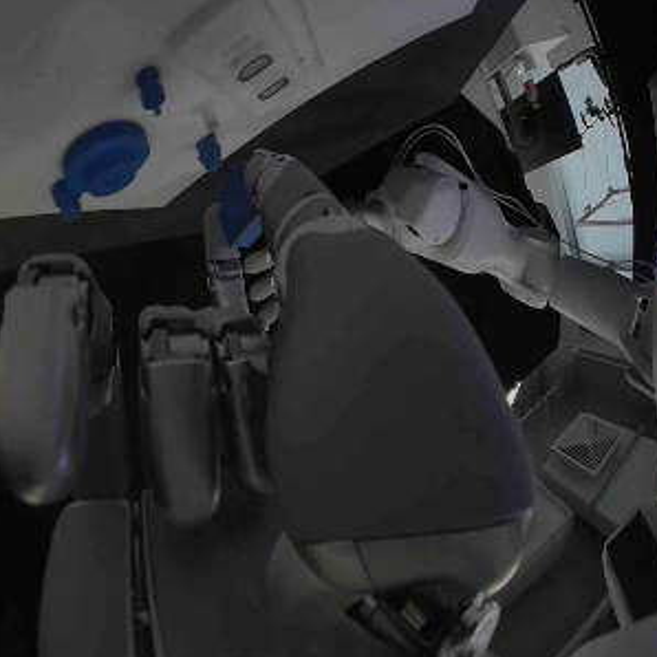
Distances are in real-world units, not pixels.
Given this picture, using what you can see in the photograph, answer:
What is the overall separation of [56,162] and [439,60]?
41.0cm

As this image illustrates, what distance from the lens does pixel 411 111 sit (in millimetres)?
472

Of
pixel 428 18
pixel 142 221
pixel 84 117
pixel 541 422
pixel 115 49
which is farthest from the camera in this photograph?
pixel 541 422

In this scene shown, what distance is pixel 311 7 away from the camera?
123 millimetres

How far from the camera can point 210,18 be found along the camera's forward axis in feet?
0.324

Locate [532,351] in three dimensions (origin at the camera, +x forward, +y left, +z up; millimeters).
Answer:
(1336, -1042, -123)

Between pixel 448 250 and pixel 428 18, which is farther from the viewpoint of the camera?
pixel 448 250

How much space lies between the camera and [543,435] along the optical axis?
2.472 meters

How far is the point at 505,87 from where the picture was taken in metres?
1.163

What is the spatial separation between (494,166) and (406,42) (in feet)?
4.138

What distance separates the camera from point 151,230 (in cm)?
36.6

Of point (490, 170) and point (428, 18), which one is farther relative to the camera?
point (490, 170)

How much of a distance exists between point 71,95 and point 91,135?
0.115 ft

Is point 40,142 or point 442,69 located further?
point 442,69

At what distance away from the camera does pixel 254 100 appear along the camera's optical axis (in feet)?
0.619

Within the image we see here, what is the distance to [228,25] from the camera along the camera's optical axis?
107 millimetres

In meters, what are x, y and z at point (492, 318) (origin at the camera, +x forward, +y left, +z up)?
(1.289, -0.773, 0.018)

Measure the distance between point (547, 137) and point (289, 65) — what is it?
163.8 centimetres

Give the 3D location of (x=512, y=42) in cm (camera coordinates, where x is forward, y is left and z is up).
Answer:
(95.3, -89.2, 99.3)

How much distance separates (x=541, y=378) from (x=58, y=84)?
140.37 inches

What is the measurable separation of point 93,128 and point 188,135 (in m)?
0.087

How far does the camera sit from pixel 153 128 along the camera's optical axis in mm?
161

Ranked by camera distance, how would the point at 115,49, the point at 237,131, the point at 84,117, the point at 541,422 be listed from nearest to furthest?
the point at 115,49 → the point at 84,117 → the point at 237,131 → the point at 541,422
